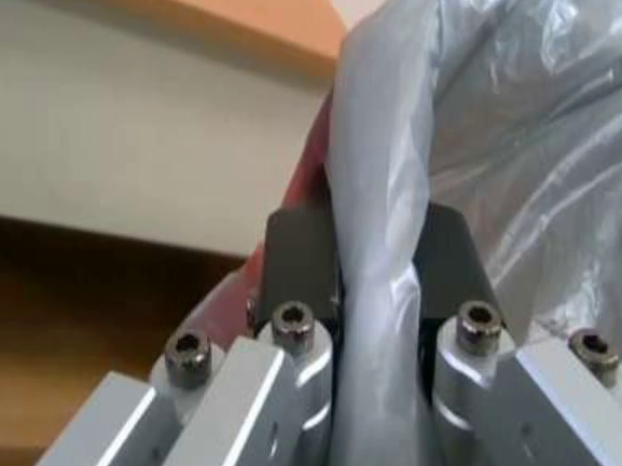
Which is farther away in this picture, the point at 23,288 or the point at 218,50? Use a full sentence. Of the pair the point at 23,288 and the point at 218,50, the one farther out is the point at 23,288.
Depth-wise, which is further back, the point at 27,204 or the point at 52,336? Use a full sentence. Of the point at 27,204 and the point at 52,336, the more remote from the camera is the point at 52,336.
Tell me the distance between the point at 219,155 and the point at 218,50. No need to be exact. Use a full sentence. The segment joining the point at 219,155 and the point at 218,50 has a length of 7 cm.
